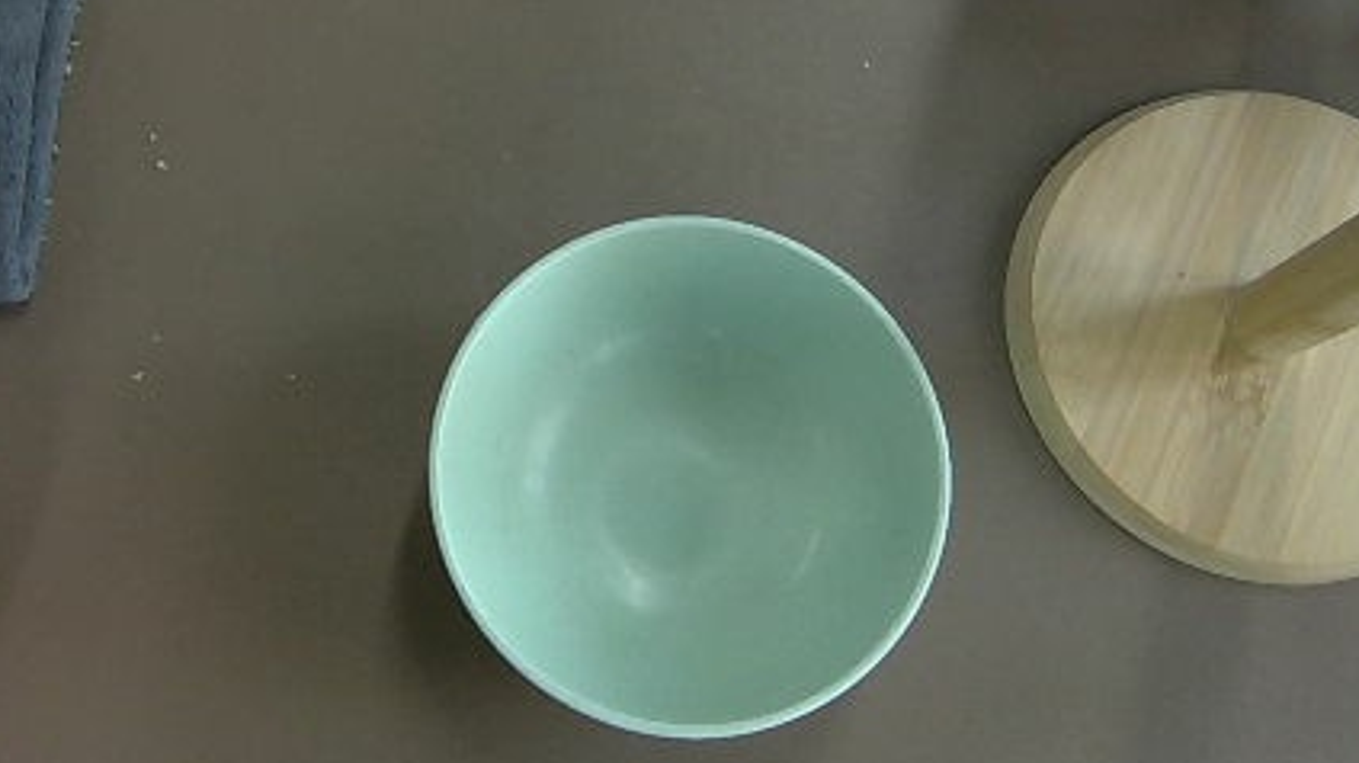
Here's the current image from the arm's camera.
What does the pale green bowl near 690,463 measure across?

13.3 cm.

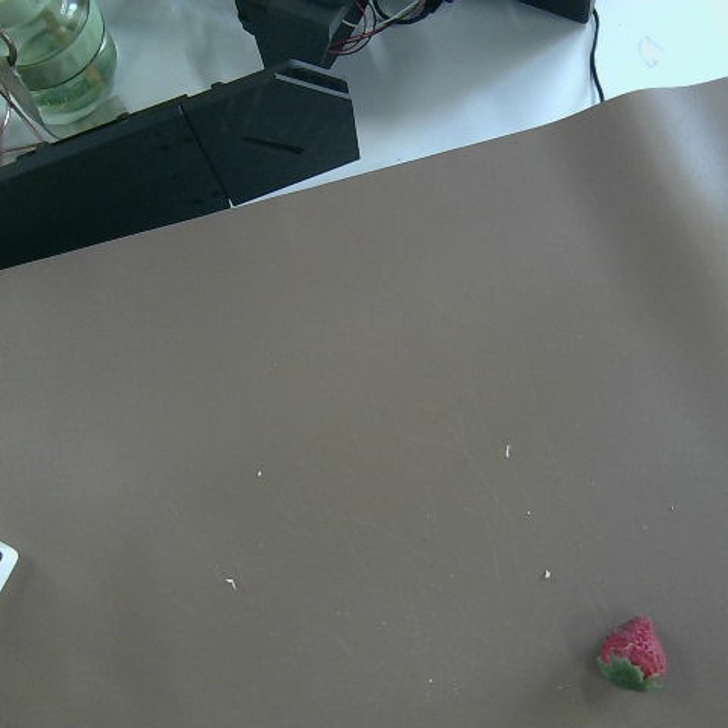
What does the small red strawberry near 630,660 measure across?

3.4 cm.

